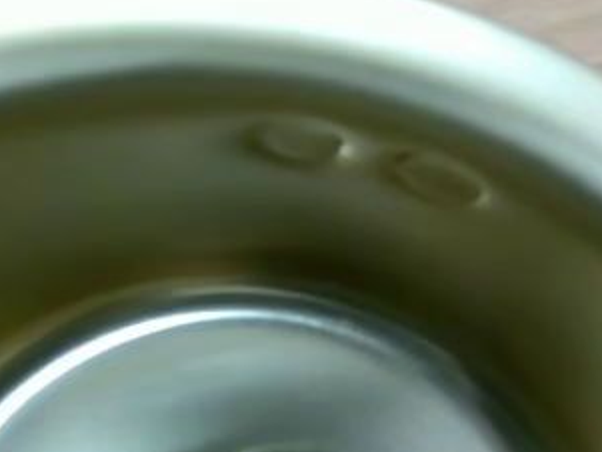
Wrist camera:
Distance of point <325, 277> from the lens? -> The camera's distance to point <325, 277> comes out to 123 millimetres.
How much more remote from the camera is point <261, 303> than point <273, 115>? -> Compared with point <273, 115>, point <261, 303> is farther from the lens by 48 millimetres.
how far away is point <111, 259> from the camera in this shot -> Measured from the camera, point <111, 259> is 116 millimetres away.
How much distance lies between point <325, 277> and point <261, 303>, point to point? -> The vector from point <325, 277> to point <261, 303> has a length of 13 millimetres.
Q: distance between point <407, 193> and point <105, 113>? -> Measured in 3D, the distance from point <407, 193> to point <105, 113> is 35 millimetres.
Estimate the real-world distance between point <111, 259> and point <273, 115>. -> The segment joining point <111, 259> and point <273, 115> has a length of 46 millimetres.
